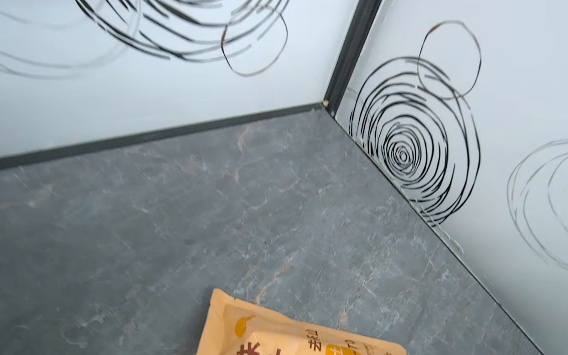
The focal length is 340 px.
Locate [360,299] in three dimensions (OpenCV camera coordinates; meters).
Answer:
(0.107, 0.160, 0.449)

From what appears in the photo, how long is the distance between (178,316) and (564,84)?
565 mm

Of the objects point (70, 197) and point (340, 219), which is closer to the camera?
point (70, 197)

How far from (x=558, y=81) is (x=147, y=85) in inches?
23.29

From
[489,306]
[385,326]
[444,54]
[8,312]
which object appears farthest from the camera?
[444,54]

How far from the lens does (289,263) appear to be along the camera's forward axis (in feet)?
1.52

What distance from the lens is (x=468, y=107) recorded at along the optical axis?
53.0 cm

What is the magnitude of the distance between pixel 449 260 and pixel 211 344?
40.1 centimetres

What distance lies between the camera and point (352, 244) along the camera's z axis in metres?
0.51

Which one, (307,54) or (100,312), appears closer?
(100,312)

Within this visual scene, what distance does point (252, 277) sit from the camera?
43.9cm

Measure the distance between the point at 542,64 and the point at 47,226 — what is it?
66.1cm

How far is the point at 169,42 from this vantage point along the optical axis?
522mm

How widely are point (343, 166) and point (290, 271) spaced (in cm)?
24.0

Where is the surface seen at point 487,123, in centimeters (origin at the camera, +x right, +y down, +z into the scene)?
(33.4, -8.3, 50.9)

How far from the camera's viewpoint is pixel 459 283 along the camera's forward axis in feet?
1.66

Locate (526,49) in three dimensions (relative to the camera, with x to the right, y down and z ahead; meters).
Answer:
(0.348, -0.172, 0.442)

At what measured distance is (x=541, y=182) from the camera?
18.01 inches

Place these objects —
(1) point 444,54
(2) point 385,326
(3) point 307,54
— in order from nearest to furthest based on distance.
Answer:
(2) point 385,326, (1) point 444,54, (3) point 307,54

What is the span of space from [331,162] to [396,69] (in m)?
0.21

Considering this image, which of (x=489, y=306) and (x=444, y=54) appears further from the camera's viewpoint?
(x=444, y=54)

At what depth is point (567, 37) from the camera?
1.312 ft

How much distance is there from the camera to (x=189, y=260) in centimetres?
43.7
